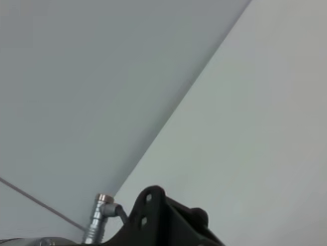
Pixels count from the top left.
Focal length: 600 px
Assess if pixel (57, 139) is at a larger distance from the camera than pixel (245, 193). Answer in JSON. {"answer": true}
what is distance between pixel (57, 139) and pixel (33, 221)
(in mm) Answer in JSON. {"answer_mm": 110}
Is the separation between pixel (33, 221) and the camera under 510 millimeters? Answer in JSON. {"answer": false}
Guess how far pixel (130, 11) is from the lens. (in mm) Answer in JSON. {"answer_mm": 761}
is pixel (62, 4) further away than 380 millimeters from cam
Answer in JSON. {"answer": true}
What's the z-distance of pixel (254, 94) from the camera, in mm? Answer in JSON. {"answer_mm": 669}
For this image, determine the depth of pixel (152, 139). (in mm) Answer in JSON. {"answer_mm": 810}
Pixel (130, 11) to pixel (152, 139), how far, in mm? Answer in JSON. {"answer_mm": 173}
